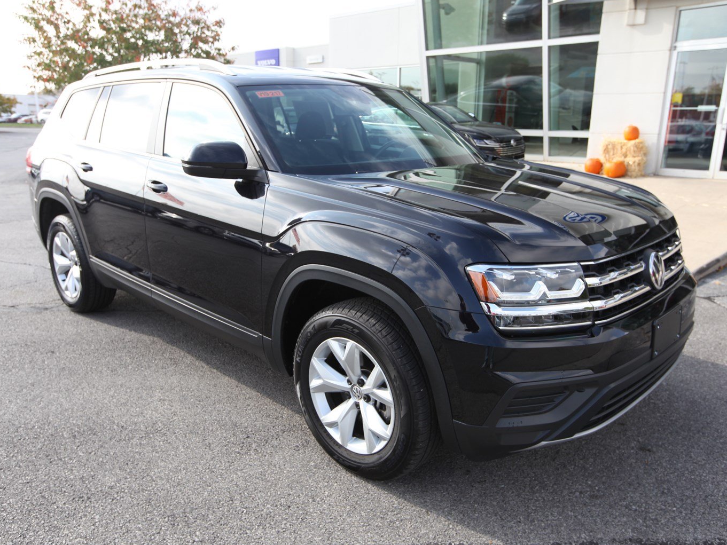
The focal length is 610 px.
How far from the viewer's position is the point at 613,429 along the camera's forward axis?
10.5ft

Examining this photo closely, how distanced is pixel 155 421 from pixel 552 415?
212 centimetres

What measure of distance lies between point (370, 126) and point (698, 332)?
9.56 feet

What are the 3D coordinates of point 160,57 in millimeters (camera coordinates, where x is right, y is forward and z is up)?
(-6819, 20412, 7229)

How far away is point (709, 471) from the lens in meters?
2.84

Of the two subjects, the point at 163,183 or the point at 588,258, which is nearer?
the point at 588,258

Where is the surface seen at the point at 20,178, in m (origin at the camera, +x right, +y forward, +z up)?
(-8.31, 14.68, 2.27)

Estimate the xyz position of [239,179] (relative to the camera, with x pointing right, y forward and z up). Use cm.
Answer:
(-64, 312, 48)

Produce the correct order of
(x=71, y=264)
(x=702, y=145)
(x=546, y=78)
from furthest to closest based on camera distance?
(x=546, y=78), (x=702, y=145), (x=71, y=264)

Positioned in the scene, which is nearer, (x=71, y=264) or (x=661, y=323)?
(x=661, y=323)

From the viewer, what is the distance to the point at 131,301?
538 cm

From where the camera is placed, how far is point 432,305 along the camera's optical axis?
91.0 inches

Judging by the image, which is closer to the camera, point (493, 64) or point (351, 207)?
point (351, 207)

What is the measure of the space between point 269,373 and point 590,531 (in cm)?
216

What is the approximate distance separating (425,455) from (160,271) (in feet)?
6.76

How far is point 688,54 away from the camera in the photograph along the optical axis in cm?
1135

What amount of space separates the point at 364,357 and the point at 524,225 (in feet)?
2.91

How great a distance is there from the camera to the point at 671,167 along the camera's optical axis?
39.5 feet

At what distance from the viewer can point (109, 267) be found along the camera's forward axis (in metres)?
4.25

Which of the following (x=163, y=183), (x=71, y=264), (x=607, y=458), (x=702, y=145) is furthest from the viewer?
(x=702, y=145)

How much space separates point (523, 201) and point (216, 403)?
2.06m

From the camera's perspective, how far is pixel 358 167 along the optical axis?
325cm

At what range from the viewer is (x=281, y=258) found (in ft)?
9.49
